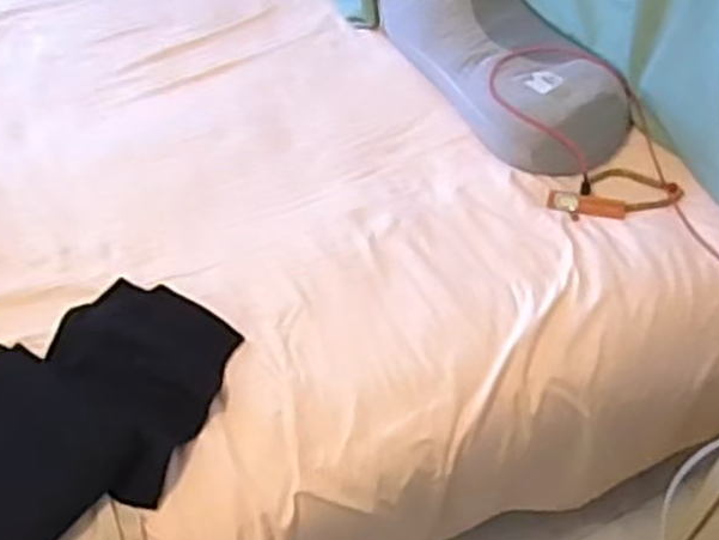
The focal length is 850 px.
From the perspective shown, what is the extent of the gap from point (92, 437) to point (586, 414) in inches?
24.61

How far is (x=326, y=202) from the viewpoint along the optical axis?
1.246 m

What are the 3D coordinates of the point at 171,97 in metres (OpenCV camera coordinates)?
(-0.293, -0.269, 1.405)

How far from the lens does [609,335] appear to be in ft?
3.581

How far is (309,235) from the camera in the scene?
3.974ft

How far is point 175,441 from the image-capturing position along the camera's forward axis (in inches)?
40.70

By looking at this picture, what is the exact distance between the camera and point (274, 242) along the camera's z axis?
1.209 metres

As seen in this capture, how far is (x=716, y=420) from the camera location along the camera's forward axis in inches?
48.63

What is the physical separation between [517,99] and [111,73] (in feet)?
2.216

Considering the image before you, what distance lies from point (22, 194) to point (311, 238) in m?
0.448

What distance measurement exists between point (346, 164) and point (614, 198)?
397mm

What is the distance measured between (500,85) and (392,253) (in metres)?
0.297

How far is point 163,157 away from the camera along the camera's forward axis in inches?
51.77

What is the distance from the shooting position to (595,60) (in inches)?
49.80

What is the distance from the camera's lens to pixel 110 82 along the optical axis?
144.8 cm

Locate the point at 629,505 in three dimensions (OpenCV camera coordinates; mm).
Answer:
(455, 397, 1376)

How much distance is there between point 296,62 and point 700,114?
65.8 centimetres

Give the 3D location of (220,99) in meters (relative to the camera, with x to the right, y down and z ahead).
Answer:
(-0.215, -0.265, 1.394)

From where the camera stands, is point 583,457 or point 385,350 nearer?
point 385,350
